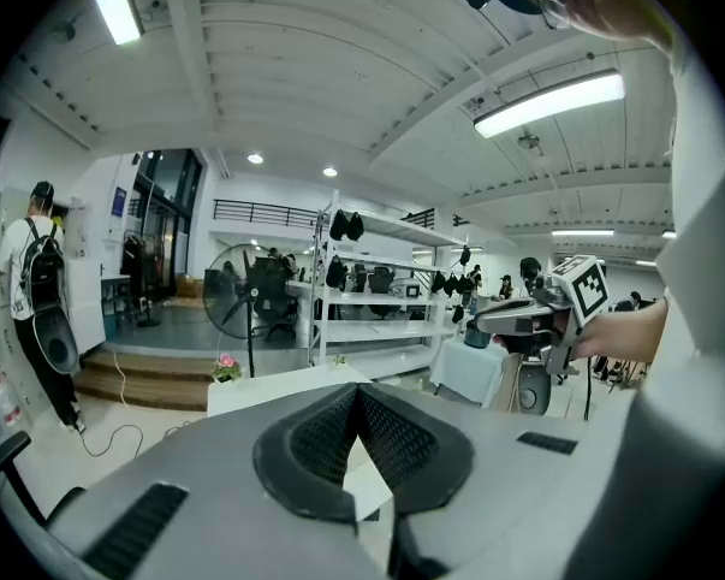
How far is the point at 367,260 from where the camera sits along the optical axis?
176.1 centimetres

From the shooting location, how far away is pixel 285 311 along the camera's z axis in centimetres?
226.4

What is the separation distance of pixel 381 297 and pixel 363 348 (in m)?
1.10

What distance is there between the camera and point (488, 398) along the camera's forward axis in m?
1.34

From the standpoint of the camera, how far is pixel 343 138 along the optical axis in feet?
6.17

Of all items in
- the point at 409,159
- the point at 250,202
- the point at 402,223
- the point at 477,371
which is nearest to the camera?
the point at 477,371

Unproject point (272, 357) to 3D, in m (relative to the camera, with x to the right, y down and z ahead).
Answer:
(-1.062, 0.804, 1.927)

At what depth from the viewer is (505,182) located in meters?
2.24

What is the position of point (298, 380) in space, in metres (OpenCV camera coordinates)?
(-0.295, 0.423, 0.761)

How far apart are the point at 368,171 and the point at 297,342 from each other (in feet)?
8.46

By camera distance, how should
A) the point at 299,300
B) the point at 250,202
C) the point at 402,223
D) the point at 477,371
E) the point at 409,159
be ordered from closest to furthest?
the point at 477,371 < the point at 402,223 < the point at 409,159 < the point at 299,300 < the point at 250,202

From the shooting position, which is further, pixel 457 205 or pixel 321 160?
pixel 457 205

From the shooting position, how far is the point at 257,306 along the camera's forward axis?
2163 millimetres

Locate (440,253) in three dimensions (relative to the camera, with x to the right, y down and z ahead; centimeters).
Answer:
(135.2, -63.8, 299.4)

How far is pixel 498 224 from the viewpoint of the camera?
3.96 m

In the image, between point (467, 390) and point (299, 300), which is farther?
point (299, 300)

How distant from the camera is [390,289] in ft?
7.89

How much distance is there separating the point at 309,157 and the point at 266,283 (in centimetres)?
171.3

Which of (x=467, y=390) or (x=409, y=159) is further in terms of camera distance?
(x=409, y=159)

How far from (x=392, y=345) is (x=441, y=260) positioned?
1686 mm

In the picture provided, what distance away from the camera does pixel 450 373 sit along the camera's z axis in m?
1.72

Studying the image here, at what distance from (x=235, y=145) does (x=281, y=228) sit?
4447 millimetres

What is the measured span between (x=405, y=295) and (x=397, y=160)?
6.368 ft
